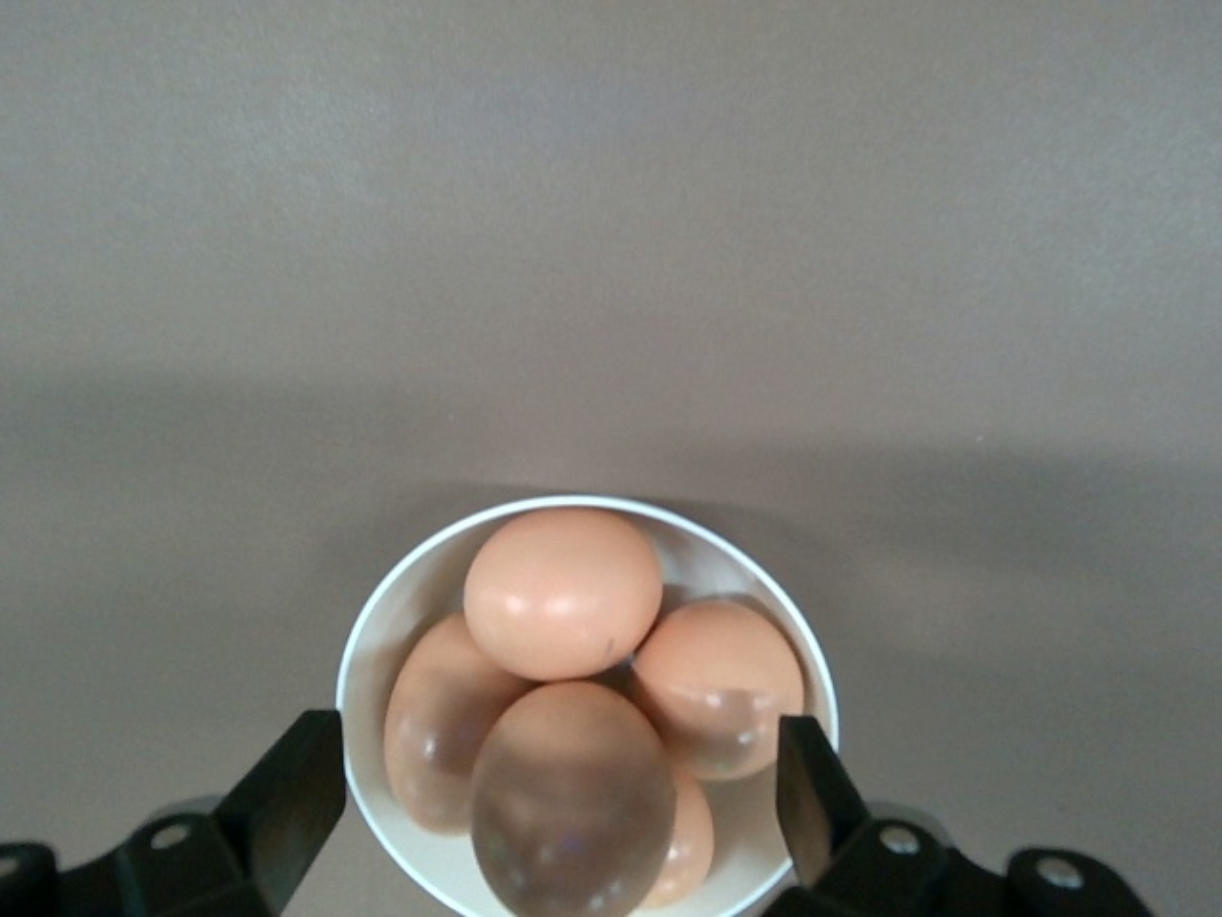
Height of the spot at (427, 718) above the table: 47 mm
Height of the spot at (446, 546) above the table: 34 mm
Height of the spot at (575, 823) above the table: 75 mm
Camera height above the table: 200 mm
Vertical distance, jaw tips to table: 52 mm
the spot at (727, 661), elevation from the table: 43 mm
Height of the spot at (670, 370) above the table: 0 mm
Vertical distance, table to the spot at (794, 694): 43 mm
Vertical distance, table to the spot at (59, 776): 0 mm
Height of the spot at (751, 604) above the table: 27 mm
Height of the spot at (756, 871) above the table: 42 mm
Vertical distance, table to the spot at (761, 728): 48 mm
